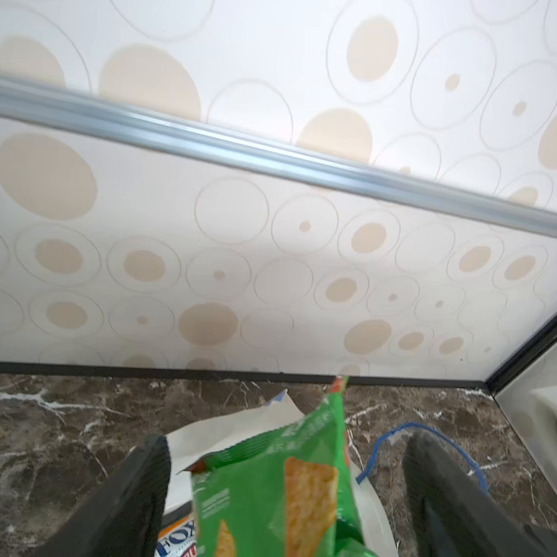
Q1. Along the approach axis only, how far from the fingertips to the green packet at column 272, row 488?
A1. around 3.4 cm

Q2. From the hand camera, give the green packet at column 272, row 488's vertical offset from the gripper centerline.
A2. down: 7.1 cm

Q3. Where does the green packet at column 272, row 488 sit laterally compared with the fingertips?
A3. left: 0.5 cm

